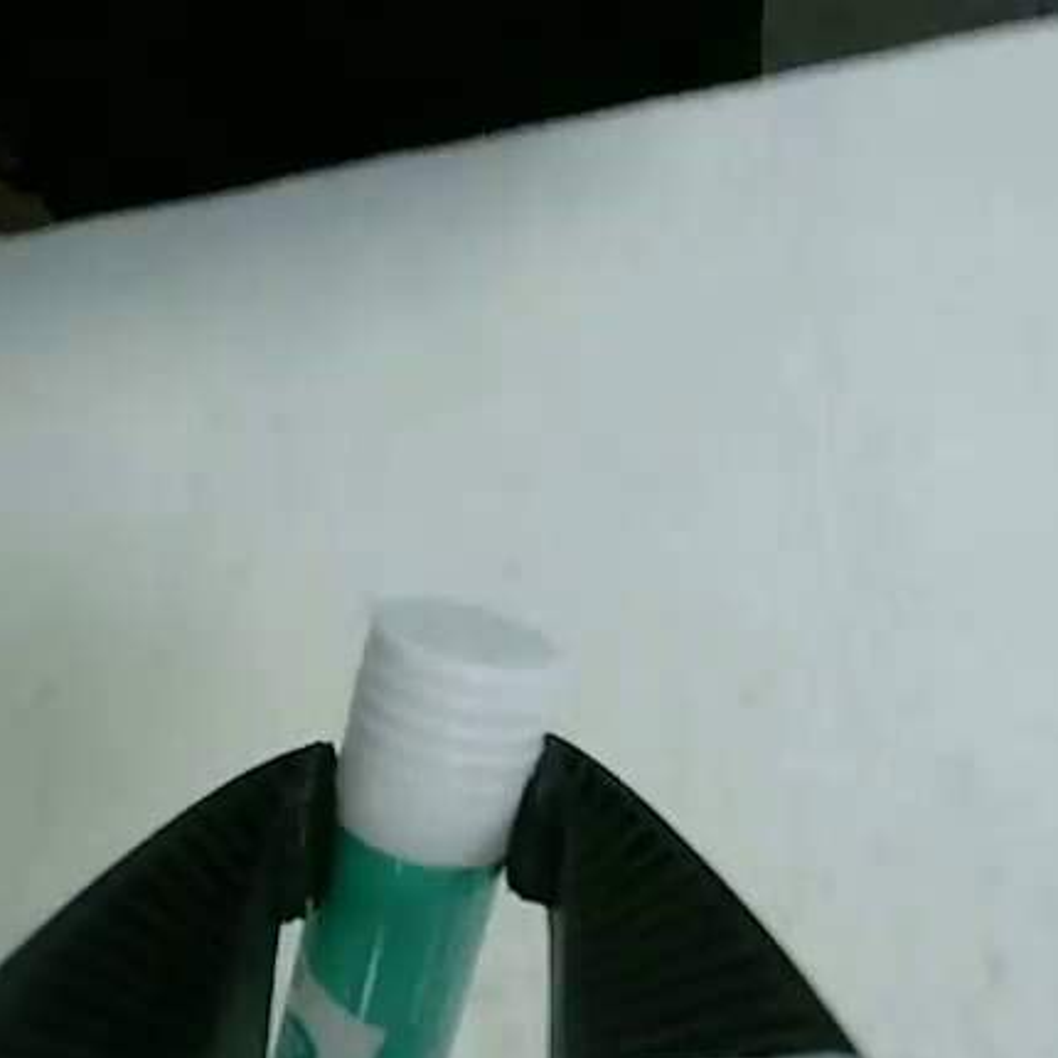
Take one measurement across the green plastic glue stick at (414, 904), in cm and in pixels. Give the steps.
Physical span ~ 2.0 cm
Edges: (330, 885), (486, 921)
Apparent span = sqrt((486 - 330)**2 + (921 - 885)**2) = 160 px
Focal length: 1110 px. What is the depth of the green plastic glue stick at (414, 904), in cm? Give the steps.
Depth = focal length * physical span / apparent span = 1110 * 2.0 / 160 = 13.9 cm
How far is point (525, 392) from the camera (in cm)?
36.9
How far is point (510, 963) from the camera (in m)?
0.322
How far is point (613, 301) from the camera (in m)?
0.372
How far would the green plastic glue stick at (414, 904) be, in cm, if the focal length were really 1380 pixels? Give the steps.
Depth = focal length * physical span / apparent span = 1380 * 2.0 / 160 = 17.2 cm
